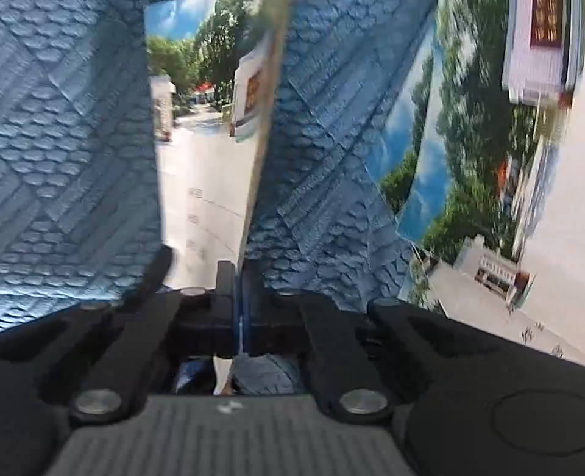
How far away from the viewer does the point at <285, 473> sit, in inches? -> Roughly 1.9 inches
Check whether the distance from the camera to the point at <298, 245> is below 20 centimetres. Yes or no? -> No
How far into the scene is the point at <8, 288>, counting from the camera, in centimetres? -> Roughly 27.7 centimetres
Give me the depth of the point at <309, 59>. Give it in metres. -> Roughly 0.277 metres
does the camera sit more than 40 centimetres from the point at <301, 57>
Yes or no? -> No
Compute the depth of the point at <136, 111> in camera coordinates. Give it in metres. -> Roughly 0.254 metres
